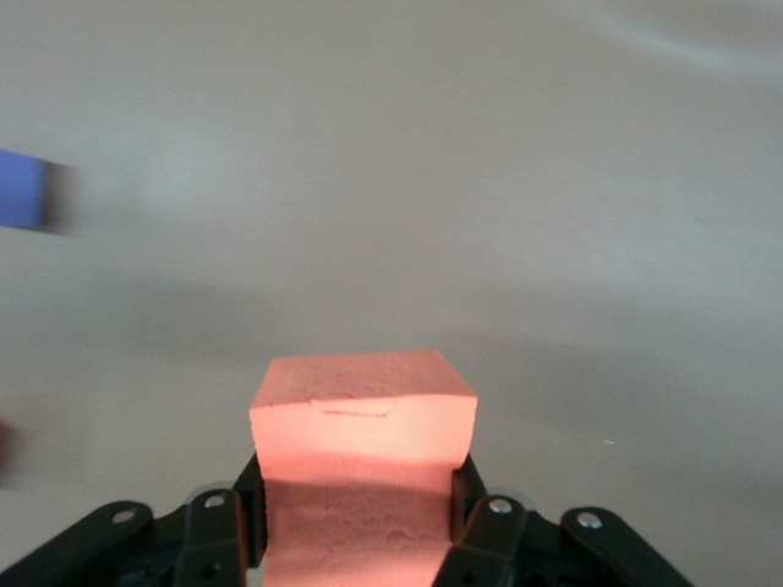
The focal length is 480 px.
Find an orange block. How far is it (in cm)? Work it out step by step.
Location: (362, 437)
Endpoints: (261, 468), (453, 468)
Apparent span = 453 − 261 = 192 px
Real span ≈ 5.4 cm
Depth = focal length × real span / apparent span = 480 × 5.4 / 192 = 13.5 cm
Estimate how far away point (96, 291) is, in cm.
41.3
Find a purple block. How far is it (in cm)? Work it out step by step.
Location: (22, 171)
Endpoints: (22, 155), (22, 226)
Apparent span = 226 − 155 = 71 px
Real span ≈ 5.8 cm
Depth = focal length × real span / apparent span = 480 × 5.8 / 71 = 39.2 cm
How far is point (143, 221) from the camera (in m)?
0.406
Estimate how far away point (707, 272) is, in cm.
41.9
